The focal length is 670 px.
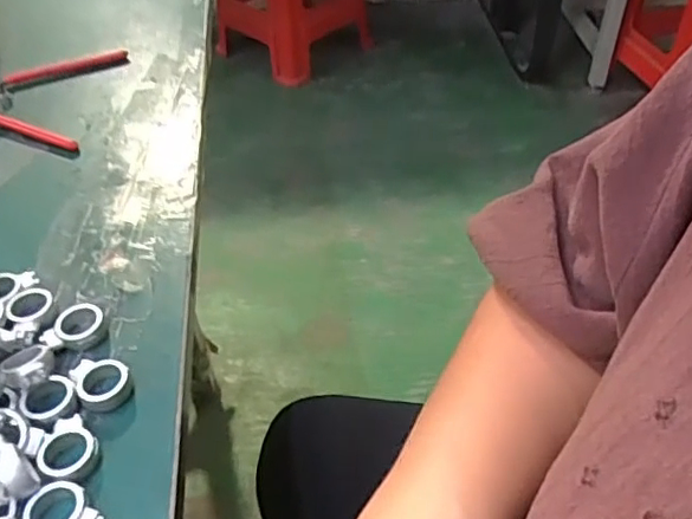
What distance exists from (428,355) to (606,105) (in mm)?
1163

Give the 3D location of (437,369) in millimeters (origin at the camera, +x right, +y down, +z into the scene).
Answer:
(173, 208, 1273)

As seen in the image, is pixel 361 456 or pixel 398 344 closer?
pixel 361 456

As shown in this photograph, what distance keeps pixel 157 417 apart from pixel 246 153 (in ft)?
4.779

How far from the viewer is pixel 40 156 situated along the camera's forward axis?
1.655 ft

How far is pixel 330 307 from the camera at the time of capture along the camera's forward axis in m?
1.343

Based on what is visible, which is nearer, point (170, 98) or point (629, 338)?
point (629, 338)

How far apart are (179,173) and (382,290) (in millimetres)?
928

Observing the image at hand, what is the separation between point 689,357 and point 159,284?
30.3cm

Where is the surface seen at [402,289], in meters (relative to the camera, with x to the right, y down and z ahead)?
(0.117, 0.060, 1.377)

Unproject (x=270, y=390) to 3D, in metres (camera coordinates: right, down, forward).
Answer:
(-0.135, 0.235, 1.221)

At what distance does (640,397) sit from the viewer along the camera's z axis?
19.7 centimetres

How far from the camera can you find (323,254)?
1.463 meters

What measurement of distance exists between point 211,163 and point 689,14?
4.417ft

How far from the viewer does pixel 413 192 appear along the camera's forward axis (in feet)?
5.388

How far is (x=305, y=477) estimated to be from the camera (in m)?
0.572

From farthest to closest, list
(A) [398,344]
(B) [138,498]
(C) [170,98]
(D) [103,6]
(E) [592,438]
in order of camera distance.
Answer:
(A) [398,344] → (D) [103,6] → (C) [170,98] → (B) [138,498] → (E) [592,438]

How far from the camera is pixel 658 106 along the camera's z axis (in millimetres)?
240

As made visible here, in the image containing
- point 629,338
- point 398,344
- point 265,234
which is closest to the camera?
point 629,338

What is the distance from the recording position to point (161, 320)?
38.7cm

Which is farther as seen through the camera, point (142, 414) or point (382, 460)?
point (382, 460)

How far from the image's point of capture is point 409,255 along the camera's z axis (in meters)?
1.444

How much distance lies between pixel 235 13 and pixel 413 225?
735 millimetres
